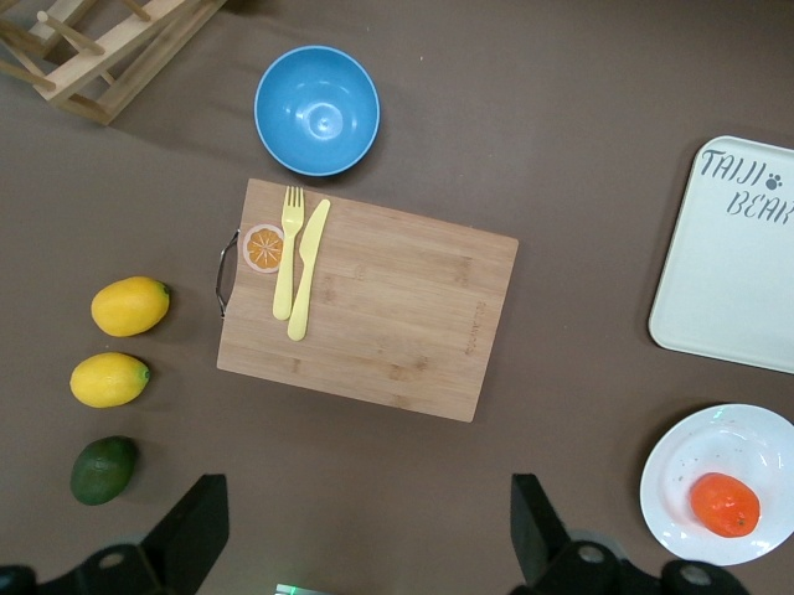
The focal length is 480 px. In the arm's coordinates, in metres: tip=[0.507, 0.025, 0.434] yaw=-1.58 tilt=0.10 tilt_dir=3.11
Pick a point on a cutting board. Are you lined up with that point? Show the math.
Cutting board: at (410, 288)
Where the gripper would land: (393, 289)
Gap right in the image ~ 0.020 m
Gap up in the image ~ 0.001 m
Image right, in the arm's axes = (cos(yaw), sin(yaw)) = (cos(-1.58), sin(-1.58)) = (-0.009, -1.000)
Image up, in the arm's axes = (-sin(yaw), cos(yaw)) = (1.000, -0.009)
Move = gap right * image right + gap up * image up = 0.020 * (-0.009, -1.000) + 0.001 * (1.000, -0.009) = (0.001, -0.020) m
Goal = tip + move = (0.507, 0.025) + (0.001, -0.020) = (0.508, 0.005) m
Distance to move = sqrt(0.001**2 + (-0.020)**2) = 0.02002 m
Lined up (within 0.02 m)? 0.02002 >= 0.02, so no
